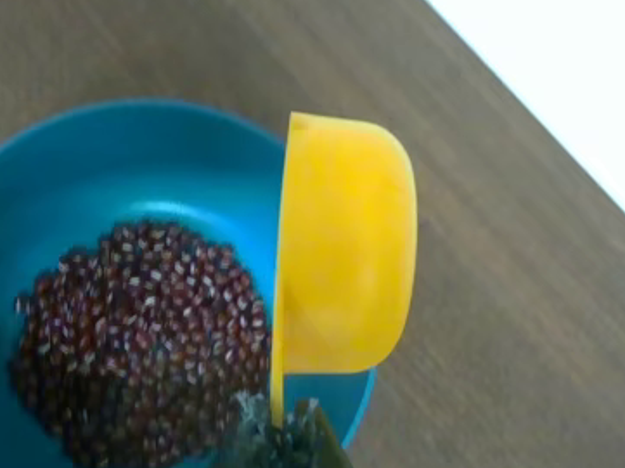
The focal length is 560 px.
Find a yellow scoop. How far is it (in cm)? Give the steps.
Pixel: (350, 200)
Endpoints: (278, 267), (413, 275)
Apparent span = √((413 − 278)² + (275 − 267)²) = 135 px
Real span ≈ 2.7 cm
Depth = focal length × real span ÷ apparent span = 560 × 2.7 ÷ 135 = 11.2 cm
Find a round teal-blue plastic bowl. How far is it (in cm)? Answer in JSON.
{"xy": [127, 160], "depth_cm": 25.2}
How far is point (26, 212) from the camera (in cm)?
23.4
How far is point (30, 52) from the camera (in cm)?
33.5
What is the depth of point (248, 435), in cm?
7.7
